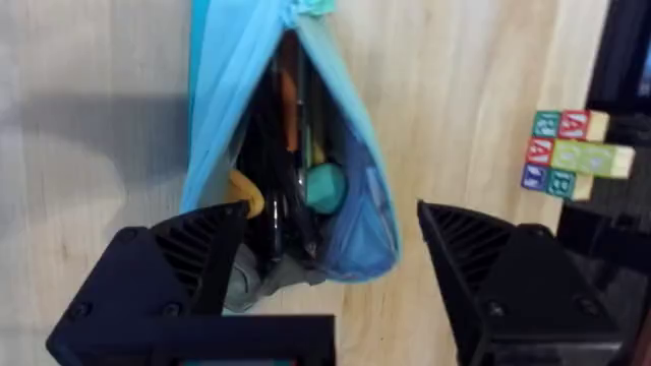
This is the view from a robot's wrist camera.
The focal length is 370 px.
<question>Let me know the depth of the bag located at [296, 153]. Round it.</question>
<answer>Looks like 10 inches.</answer>
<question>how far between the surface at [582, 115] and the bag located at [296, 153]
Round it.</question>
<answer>About 12 inches apart.</answer>
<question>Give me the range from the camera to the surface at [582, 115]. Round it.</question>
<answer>I'd say 15 inches.</answer>
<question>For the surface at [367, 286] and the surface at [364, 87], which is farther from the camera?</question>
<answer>The surface at [367, 286].</answer>
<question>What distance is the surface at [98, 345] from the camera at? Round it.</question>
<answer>4 inches or so.</answer>
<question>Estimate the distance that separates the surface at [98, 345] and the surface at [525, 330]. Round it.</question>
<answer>Somewhere around 5 inches.</answer>
